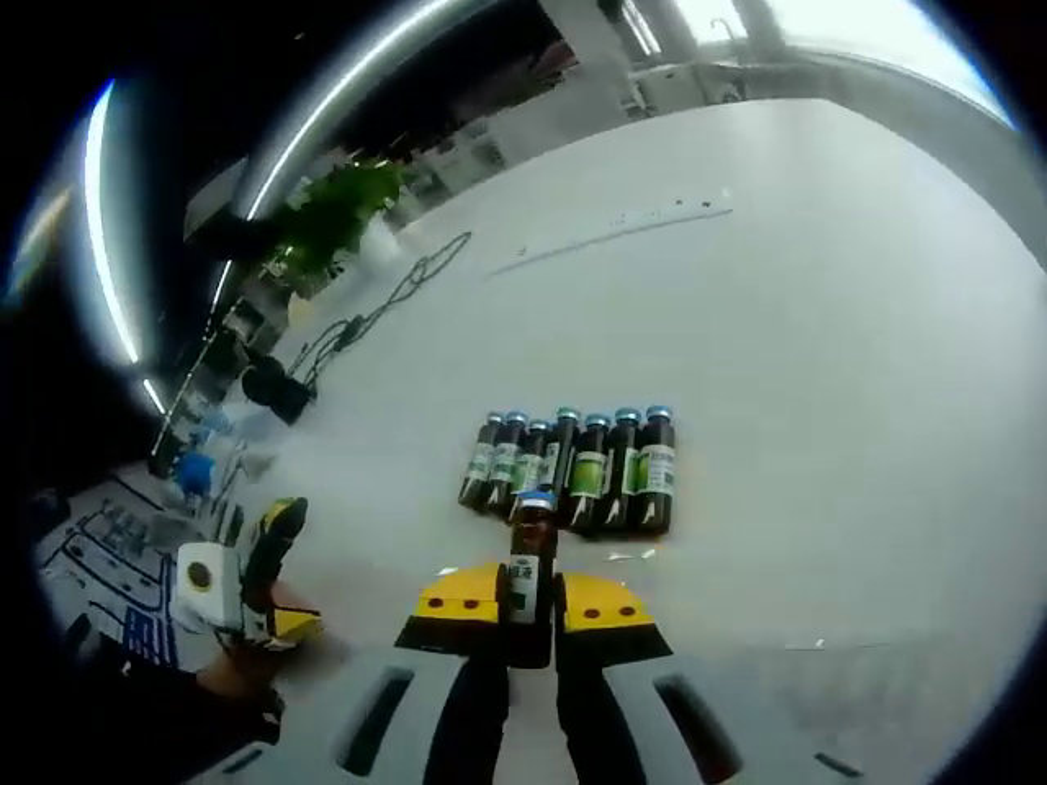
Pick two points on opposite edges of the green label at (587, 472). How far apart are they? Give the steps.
Real size ≈ 2.3 cm
Edges: (584, 496), (591, 452)
Apparent size = √((591 - 584)² + (496 - 452)²) = 45 px
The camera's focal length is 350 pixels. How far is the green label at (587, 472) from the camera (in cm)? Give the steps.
Depth = focal length × real size / apparent size = 350 × 2.3 / 45 = 17.9 cm
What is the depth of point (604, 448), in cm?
18.2
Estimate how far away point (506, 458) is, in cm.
20.8
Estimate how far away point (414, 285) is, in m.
0.53
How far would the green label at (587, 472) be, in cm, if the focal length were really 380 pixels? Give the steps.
Depth = focal length × real size / apparent size = 380 × 2.3 / 45 = 19.4 cm
